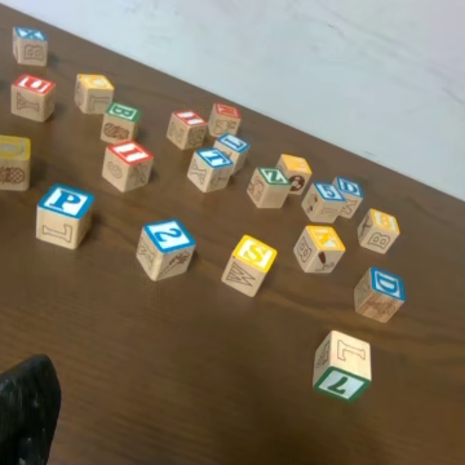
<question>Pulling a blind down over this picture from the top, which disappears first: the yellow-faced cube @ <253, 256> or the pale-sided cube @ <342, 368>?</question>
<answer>the yellow-faced cube</answer>
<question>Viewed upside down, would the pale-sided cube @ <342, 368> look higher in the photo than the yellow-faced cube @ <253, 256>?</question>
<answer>yes</answer>
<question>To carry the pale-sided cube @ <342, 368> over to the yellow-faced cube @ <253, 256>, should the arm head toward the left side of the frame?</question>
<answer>yes</answer>
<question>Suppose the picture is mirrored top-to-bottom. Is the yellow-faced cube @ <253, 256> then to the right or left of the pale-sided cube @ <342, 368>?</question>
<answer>left</answer>
